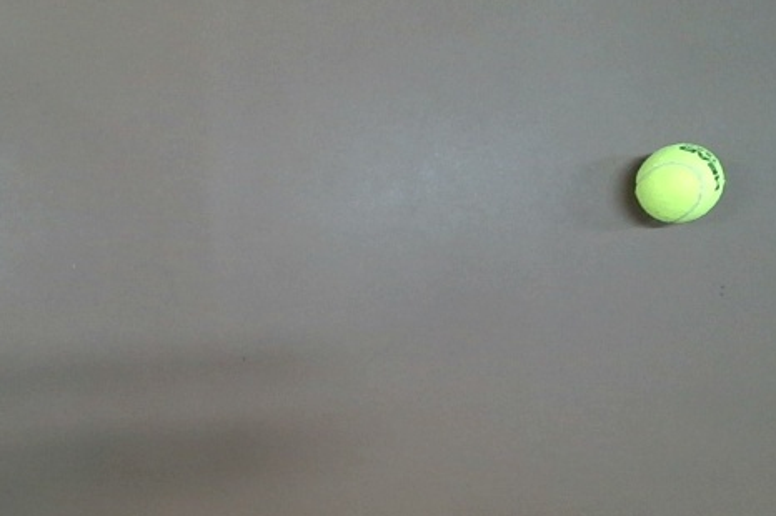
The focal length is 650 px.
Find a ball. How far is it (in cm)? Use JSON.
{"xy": [681, 178], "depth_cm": 52.2}
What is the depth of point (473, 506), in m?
0.62
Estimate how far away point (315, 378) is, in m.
0.61
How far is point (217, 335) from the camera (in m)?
0.60
